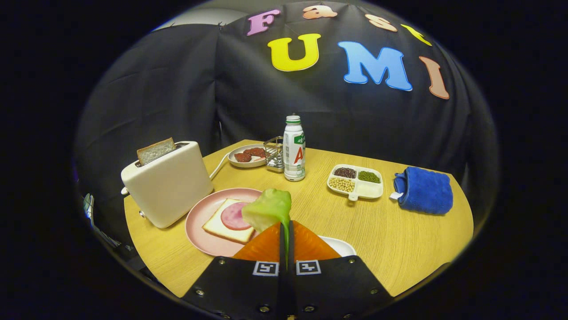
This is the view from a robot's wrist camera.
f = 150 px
How far from the camera would you say the point at <318, 207> is? Round it. Write numbers in words.
Answer:
thirty-five centimetres
For the log: distance between the point at <256, 83> and the point at <221, 142>? Round it. Write numbers in words.
Answer:
fifty-five centimetres
Please tell me the depth of the point at <183, 99> as seen from the camera. Round it. Write numbers in words.
Answer:
sixty-six centimetres
Guess how far the point at <345, 70> is from the lens. Round it. Write numbers in words.
Answer:
fifty centimetres
Please give distance of the point at <183, 99> from the point at <243, 191>. Round it. Write numbers in words.
Answer:
eighty-four centimetres
Which is at a greater distance from the camera, the point at <340, 86> or the point at <221, 142>?
Answer:
the point at <221, 142>
I'd like to know the distance between the point at <318, 207> and the point at <345, 70>. Round it. Write numbers in words.
Answer:
sixty-eight centimetres
Camera-to-point at <256, 83> range? Round it. Write numbers in words.
Answer:
seventy-two centimetres
